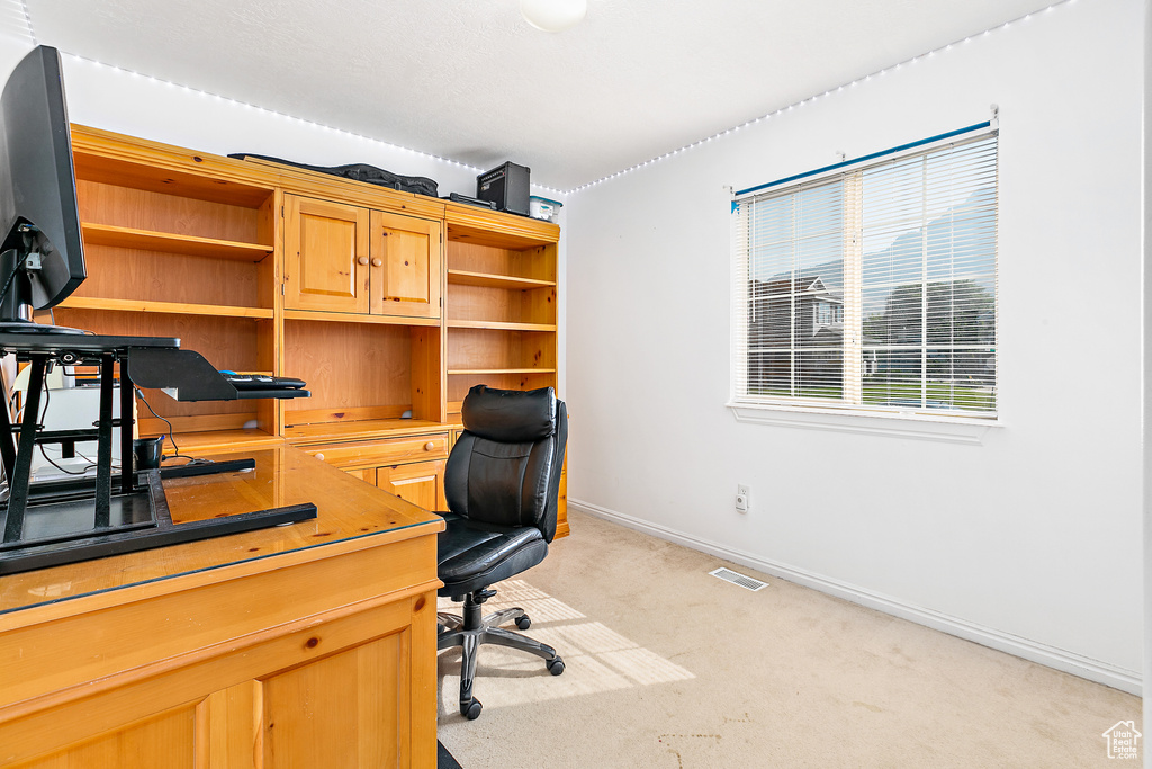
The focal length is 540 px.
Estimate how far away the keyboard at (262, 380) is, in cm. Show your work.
Opposite edges: (222, 376), (306, 385)
Actual size ≈ 15.5 cm
Size in the image = sqrt((306 - 222)^2 + (385 - 376)^2) = 84 px
Distance = focal length * actual size / size in the image = 540 * 15.5 / 84 = 99.6 cm
